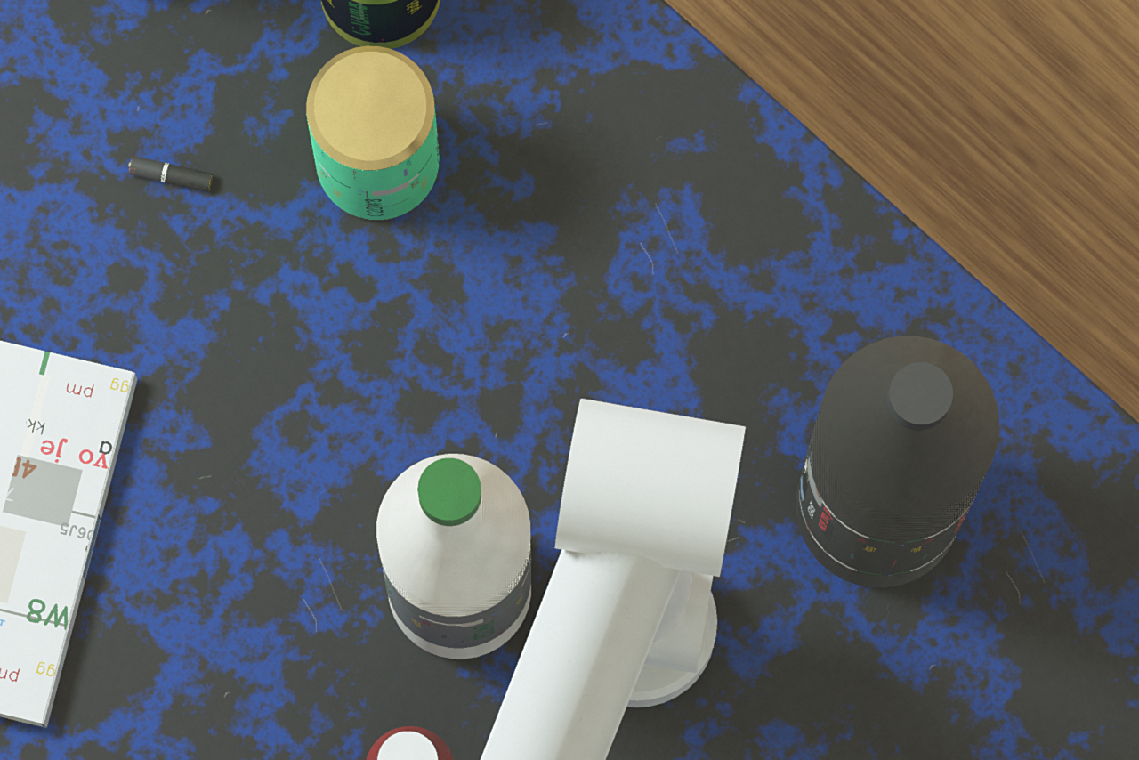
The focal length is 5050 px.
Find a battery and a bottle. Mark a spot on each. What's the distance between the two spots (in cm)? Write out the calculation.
Battery: pixel (170, 173), depth ~ 270.5 cm
Bottle: pixel (456, 555), depth ~ 244.5 cm
Gap in the image plane ~ 25.2 cm
Depth gap = 270.5 - 244.5 = 26.0 cm
Straight-line distance = sqrt(gap in the image plane**2 + depth gap**2) = sqrt(25.2**2 + 26.0**2) = 36.2 cm
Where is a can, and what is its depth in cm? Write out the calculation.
Pixel: (374, 132)
Edges: (311, 143), (435, 122)
Size in the image = sqrt((435 - 311)**2 + (143 - 122)**2) = 126 px
Actual size ~ 6.5 cm
Distance from the camera = focal length * actual size / size in the image = 5050 * 6.5 / 126 = 260.5 cm
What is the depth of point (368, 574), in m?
2.673
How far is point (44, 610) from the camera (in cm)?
265.1
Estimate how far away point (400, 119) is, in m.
2.596
